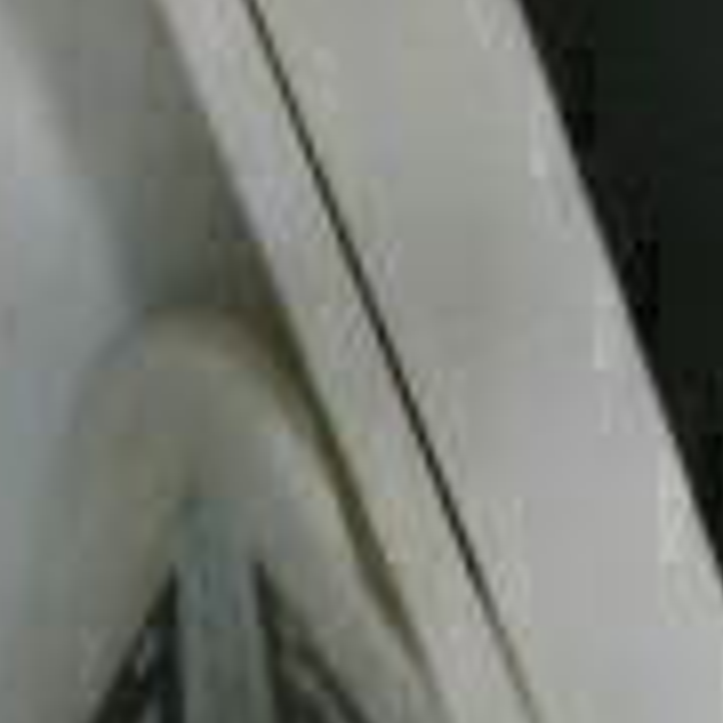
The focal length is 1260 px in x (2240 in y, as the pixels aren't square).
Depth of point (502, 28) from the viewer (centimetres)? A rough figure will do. 13 centimetres
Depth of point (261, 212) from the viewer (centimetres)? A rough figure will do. 12 centimetres
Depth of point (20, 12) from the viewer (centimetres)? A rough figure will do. 14 centimetres
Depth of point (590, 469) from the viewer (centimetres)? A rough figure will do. 14 centimetres
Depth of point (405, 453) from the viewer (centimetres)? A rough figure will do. 13 centimetres
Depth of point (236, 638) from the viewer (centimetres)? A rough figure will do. 9 centimetres
